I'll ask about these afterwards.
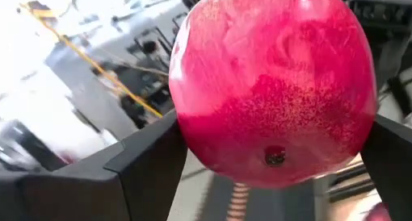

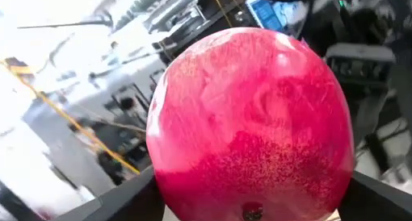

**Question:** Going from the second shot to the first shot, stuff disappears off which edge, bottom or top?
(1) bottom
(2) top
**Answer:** 2

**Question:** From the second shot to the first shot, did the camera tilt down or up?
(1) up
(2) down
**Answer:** 2

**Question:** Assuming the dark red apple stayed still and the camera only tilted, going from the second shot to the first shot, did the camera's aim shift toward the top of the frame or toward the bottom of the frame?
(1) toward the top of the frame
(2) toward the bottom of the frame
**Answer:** 2

